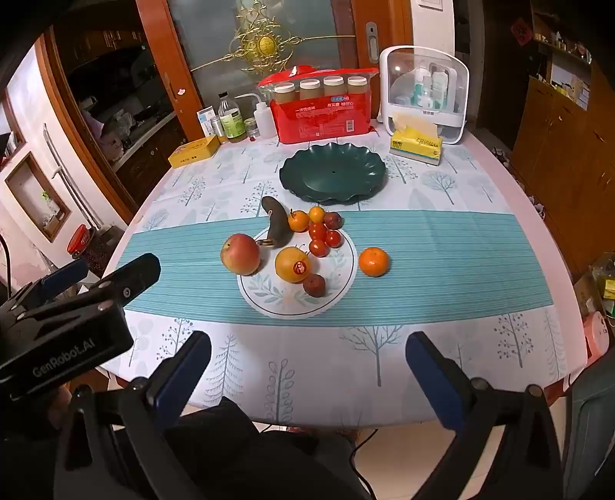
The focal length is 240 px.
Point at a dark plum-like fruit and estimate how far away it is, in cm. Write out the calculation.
Position in the image: (313, 285)
Edges: (307, 277), (324, 295)
Span in pixels = √((324 − 307)² + (295 − 277)²) = 25 px
Real span ≈ 3.7 cm
Depth = focal length × real span / span in pixels = 240 × 3.7 / 25 = 35.5 cm
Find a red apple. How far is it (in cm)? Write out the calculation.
Position in the image: (240, 254)
Edges: (240, 233), (240, 275)
Span in pixels = 275 − 233 = 42 px
Real span ≈ 6.9 cm
Depth = focal length × real span / span in pixels = 240 × 6.9 / 42 = 39.4 cm
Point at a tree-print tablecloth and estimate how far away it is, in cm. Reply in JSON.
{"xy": [441, 277], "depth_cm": 33.6}
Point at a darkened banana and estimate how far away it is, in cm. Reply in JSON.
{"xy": [276, 223], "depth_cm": 41.1}
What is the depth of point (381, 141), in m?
0.60
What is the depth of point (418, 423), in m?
0.23
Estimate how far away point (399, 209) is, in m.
0.43
